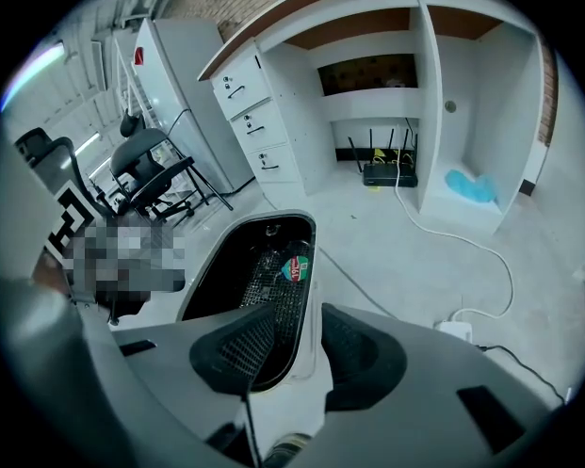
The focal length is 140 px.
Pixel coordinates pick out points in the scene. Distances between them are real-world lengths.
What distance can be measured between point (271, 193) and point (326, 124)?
1.780ft

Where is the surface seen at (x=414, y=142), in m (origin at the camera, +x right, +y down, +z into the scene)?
(0.612, -0.459, 0.497)

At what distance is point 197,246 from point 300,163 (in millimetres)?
715

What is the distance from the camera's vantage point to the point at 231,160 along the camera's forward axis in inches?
37.27

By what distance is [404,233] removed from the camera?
39.7 centimetres

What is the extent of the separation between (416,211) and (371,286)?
37.0 centimetres

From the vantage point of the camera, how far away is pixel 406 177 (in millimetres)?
527

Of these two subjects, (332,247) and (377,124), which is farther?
(377,124)

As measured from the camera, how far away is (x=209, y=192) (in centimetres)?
115.2

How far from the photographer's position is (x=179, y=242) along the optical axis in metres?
0.832

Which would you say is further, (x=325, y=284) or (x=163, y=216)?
(x=163, y=216)

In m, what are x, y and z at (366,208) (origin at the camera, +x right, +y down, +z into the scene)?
(0.301, -0.103, 0.529)

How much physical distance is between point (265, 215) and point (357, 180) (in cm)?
63.3

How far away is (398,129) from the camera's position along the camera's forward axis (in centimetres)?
56.8

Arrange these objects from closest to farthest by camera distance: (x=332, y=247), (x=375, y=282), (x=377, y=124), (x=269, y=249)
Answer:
1. (x=269, y=249)
2. (x=375, y=282)
3. (x=332, y=247)
4. (x=377, y=124)

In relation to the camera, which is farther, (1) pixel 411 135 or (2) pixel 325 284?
(1) pixel 411 135

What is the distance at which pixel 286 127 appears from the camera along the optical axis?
0.488 meters

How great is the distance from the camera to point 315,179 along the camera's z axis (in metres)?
0.731

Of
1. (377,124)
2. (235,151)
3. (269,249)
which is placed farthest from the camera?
(235,151)

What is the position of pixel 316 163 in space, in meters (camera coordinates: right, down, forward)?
(0.132, -0.384, 0.715)

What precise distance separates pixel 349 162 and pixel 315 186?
0.390 m

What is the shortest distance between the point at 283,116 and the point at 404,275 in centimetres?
67.6

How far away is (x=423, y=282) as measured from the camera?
0.280 metres
